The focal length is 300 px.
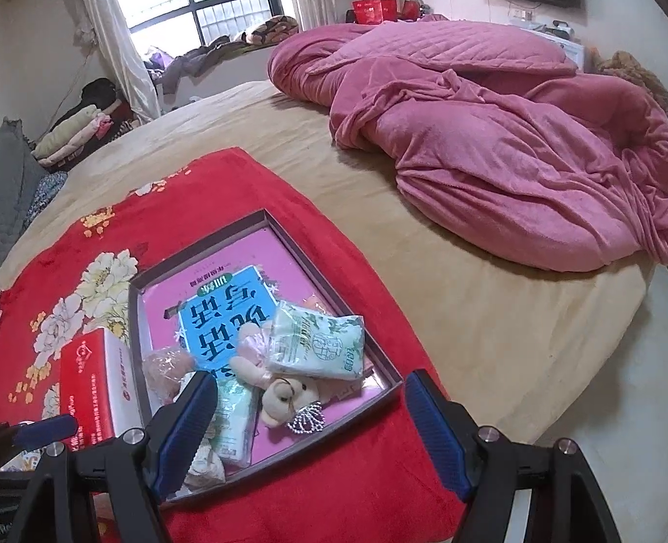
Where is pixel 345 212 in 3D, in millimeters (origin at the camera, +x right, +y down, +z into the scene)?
(18, -89, 446)

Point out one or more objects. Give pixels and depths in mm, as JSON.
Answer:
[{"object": "green tissue pack", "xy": [316, 346], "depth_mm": 225}, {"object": "red floral blanket", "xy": [228, 186], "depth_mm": 545}, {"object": "small plush bear", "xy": [284, 398], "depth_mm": 219}, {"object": "shallow grey tray", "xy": [316, 272], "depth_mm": 321}, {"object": "red tissue box", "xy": [91, 387], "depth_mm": 189}, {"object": "pink quilt", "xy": [487, 137], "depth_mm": 322}]

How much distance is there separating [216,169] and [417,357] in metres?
0.562

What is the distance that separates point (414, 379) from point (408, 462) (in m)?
0.145

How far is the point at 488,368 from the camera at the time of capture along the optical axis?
25.5 centimetres

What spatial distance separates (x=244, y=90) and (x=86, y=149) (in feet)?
3.527

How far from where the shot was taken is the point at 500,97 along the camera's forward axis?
1.158 feet

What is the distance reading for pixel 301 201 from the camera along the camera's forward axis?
0.461 metres

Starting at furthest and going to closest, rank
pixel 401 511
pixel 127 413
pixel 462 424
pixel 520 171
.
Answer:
pixel 520 171 → pixel 127 413 → pixel 401 511 → pixel 462 424

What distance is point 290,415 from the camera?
0.698ft

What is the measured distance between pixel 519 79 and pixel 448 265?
429mm

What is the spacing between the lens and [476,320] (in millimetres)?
292

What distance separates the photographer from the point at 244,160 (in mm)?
603

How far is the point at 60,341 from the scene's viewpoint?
0.337 metres

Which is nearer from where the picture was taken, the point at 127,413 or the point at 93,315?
the point at 127,413

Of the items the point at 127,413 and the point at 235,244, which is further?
the point at 235,244

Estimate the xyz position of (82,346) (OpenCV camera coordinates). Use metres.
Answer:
(-0.256, 0.072, 0.220)

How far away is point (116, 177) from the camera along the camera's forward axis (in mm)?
808
